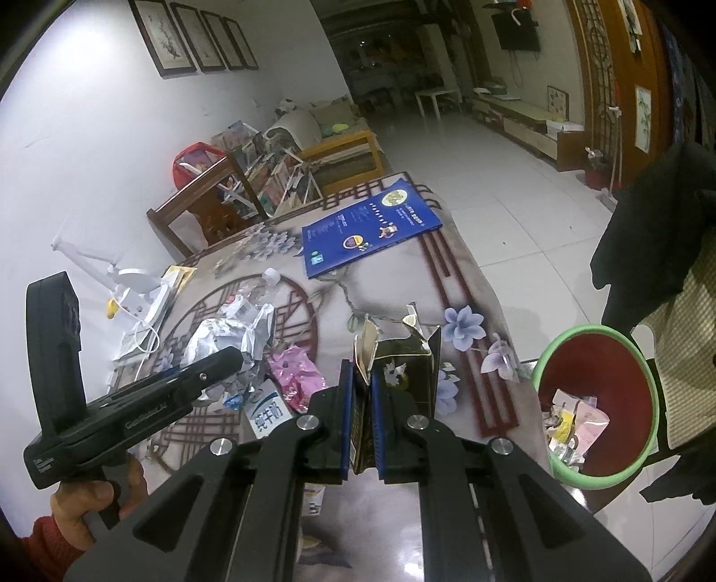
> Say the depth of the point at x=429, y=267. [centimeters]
40.6cm
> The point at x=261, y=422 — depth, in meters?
0.282m
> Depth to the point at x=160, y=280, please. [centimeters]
63.5cm
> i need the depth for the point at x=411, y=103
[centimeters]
419.3cm
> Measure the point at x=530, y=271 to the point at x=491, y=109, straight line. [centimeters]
246.8cm
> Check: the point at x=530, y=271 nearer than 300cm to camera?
yes
